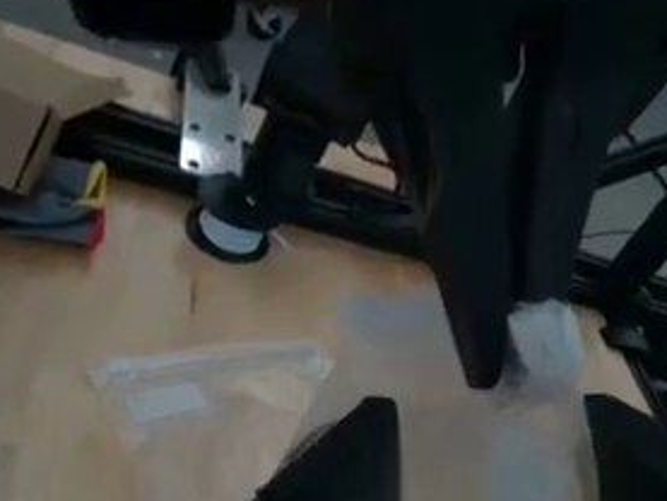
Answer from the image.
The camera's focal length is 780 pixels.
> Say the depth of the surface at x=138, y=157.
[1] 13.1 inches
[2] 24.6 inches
2
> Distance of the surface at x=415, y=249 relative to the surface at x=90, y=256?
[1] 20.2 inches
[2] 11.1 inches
2
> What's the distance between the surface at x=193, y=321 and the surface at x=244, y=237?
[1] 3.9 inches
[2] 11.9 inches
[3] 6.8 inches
1
